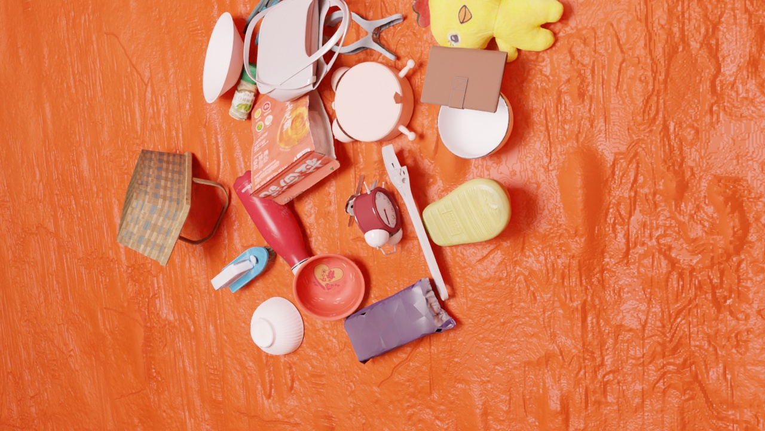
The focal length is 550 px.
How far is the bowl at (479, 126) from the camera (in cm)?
83.5
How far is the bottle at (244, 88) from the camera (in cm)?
107.8
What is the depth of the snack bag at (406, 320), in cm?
95.6
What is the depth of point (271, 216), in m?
1.020
